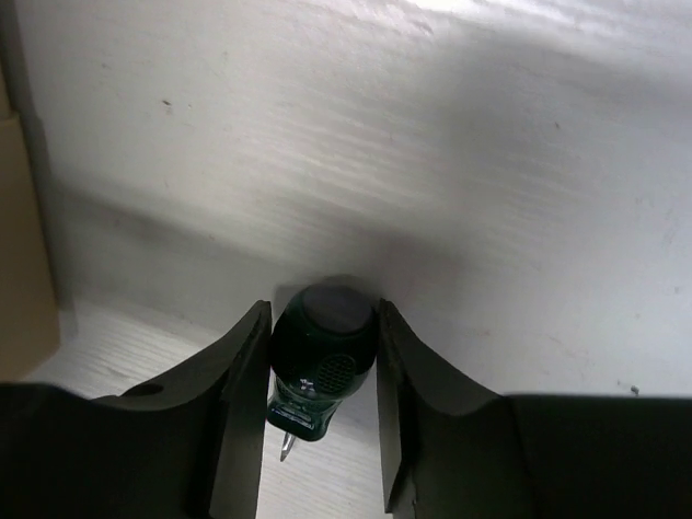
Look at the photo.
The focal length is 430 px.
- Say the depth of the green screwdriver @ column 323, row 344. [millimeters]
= 125
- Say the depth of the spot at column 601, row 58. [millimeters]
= 104
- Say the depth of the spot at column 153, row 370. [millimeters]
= 196
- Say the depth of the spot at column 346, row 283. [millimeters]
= 149
